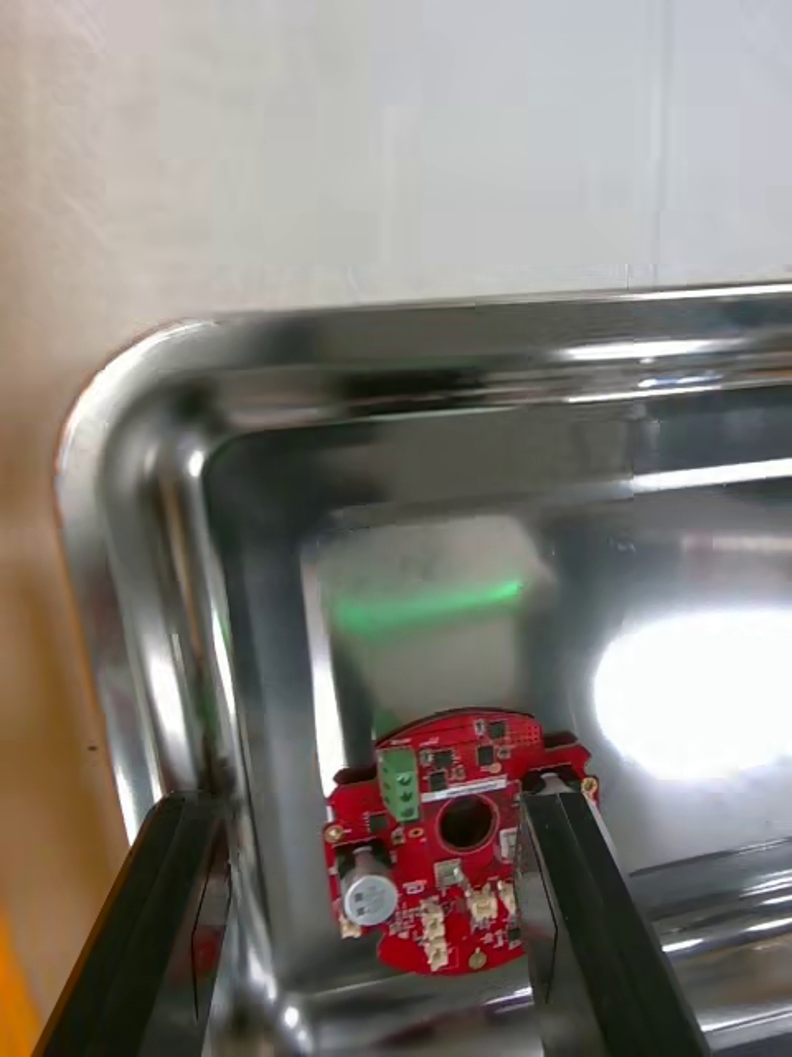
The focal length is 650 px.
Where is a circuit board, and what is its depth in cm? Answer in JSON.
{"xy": [436, 828], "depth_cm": 20.5}
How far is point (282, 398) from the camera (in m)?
0.165
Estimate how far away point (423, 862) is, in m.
0.206
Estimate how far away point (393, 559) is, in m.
0.187
